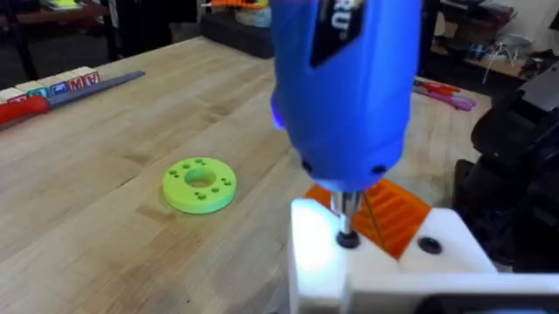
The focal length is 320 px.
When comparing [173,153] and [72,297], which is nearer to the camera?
[72,297]

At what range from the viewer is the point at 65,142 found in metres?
0.442

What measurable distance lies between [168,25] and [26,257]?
2571mm

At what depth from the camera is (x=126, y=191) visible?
0.382 m

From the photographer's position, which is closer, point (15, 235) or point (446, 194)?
point (15, 235)

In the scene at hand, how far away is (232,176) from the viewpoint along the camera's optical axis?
0.400 metres

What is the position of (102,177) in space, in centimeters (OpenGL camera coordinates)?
(-21.7, -2.2, -39.6)

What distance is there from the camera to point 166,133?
49.1cm

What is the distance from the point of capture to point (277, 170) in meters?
0.454

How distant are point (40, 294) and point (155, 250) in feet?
0.319

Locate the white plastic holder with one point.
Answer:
[350, 261]

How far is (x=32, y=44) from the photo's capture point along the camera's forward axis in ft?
9.532

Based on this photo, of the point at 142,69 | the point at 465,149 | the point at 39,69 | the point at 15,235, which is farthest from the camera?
the point at 39,69

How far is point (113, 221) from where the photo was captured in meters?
0.344

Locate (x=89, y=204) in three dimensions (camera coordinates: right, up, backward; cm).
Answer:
(-21.2, -5.0, -35.9)

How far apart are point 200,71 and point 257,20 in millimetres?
237

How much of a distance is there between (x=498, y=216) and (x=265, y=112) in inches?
15.28

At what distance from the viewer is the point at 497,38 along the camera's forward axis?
181.4 cm
